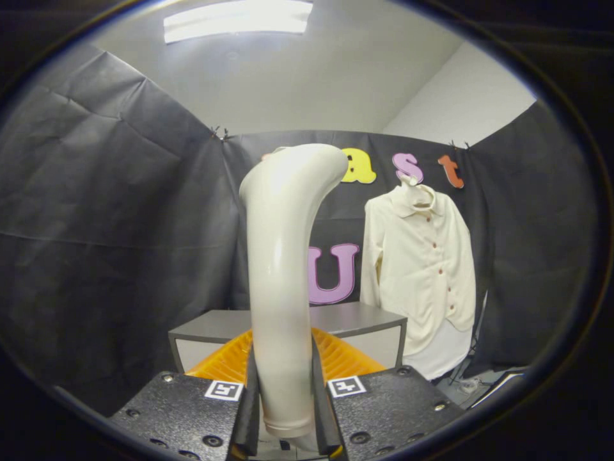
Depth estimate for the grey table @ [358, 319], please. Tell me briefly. From the lens, the grey table @ [358, 319] is about 43.2 centimeters away.
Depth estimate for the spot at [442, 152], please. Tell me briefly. From the lens, the spot at [442, 152] is about 116.4 centimeters away.
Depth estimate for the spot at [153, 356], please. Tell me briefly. From the lens, the spot at [153, 356] is about 36.2 centimeters away.
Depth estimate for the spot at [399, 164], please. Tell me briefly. From the lens, the spot at [399, 164] is about 108.2 centimeters away.
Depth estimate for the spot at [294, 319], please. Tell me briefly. From the lens, the spot at [294, 319] is about 10.0 centimeters away.
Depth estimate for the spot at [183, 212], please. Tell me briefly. From the lens, the spot at [183, 212] is about 62.8 centimeters away.
